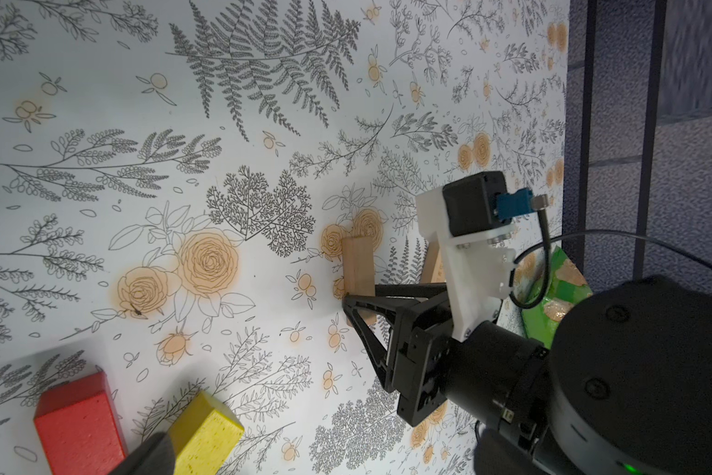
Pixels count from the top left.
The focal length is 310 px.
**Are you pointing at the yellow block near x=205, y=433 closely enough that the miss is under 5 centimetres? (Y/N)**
N

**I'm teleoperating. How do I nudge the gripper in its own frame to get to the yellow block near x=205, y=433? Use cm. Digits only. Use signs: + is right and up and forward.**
-6.8, -7.9, 6.3

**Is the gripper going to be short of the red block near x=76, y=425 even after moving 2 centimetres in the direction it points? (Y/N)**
Y

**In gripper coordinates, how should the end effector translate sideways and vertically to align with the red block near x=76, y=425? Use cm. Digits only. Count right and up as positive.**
-11.8, -4.3

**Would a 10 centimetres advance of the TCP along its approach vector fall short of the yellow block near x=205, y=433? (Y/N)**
N

